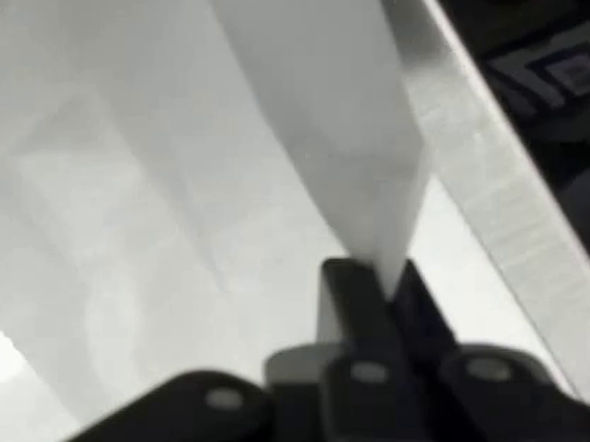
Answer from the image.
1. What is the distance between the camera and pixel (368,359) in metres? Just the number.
0.133
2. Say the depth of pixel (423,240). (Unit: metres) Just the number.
0.237
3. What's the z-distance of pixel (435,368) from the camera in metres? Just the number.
0.134
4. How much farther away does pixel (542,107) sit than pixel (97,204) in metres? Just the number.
0.242
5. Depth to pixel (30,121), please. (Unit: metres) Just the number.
0.215
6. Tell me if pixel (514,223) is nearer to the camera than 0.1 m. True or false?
false
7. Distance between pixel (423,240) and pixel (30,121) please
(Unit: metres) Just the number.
0.091
